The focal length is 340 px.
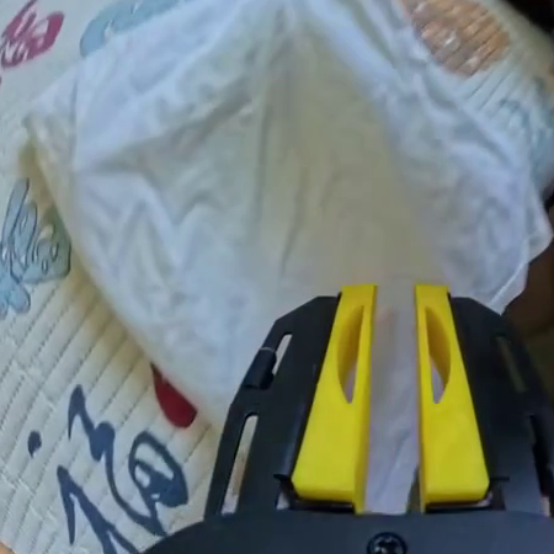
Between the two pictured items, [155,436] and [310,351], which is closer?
[310,351]

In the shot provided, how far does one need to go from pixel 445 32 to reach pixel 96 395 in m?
0.333

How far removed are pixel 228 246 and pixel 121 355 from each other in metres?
0.071

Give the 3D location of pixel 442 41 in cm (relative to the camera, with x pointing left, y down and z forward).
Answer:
(-11.4, -18.7, 20.9)

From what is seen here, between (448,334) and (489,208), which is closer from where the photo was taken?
(448,334)

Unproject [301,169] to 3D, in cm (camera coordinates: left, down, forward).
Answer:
(-1.0, -5.3, 16.6)

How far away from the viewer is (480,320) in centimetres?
8.5

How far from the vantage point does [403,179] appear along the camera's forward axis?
17.0 centimetres

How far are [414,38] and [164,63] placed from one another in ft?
0.573

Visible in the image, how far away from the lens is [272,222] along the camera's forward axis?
6.27 inches

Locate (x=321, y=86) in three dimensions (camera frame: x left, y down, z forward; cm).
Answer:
(-1.9, -10.8, 18.0)

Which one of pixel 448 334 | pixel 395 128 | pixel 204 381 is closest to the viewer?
pixel 448 334

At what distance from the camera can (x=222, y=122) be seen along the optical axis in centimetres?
16.9

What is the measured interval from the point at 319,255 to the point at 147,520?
146mm

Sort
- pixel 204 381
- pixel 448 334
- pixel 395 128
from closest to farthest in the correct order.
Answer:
pixel 448 334
pixel 204 381
pixel 395 128

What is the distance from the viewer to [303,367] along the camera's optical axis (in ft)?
0.288

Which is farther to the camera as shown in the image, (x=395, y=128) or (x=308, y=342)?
(x=395, y=128)

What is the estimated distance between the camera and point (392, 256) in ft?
0.525

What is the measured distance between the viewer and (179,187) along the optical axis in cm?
16.0

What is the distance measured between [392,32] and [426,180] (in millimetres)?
131

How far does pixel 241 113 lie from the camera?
17.1 centimetres

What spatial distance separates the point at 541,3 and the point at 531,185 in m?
0.248

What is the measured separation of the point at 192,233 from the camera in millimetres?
156
